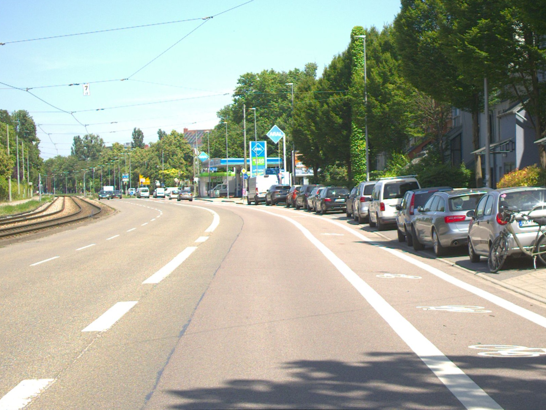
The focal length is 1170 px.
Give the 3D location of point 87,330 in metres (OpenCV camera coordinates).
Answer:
(-1.94, 1.30, 12.28)

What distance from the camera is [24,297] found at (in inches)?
651

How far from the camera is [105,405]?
820 cm

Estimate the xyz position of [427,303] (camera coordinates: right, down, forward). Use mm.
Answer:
(2066, 1308, 15653)

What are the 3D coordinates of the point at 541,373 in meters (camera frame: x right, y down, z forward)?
(2.23, 1.39, 9.71)

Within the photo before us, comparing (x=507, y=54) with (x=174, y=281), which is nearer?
(x=174, y=281)

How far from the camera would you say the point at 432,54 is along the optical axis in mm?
48613

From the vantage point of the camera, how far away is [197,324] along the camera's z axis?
1270 cm

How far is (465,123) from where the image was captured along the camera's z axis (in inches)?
2523

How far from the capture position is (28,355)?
1070 centimetres

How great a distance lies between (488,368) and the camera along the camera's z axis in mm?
9931

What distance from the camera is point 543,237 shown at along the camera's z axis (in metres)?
21.4

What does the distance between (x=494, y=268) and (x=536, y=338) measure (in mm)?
10325

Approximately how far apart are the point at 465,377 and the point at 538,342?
2.51 metres

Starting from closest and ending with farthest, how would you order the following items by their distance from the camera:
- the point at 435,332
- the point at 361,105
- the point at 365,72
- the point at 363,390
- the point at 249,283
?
the point at 363,390 < the point at 435,332 < the point at 249,283 < the point at 365,72 < the point at 361,105

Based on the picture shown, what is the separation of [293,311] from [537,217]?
8.74 metres

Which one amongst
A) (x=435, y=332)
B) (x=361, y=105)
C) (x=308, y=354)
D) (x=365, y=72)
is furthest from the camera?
(x=361, y=105)

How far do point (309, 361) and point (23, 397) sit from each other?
2.76 metres

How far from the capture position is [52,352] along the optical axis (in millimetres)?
10753

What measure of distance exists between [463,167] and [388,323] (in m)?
40.8

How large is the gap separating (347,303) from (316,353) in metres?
4.65

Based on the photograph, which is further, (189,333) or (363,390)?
(189,333)

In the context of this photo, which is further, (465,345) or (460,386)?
(465,345)
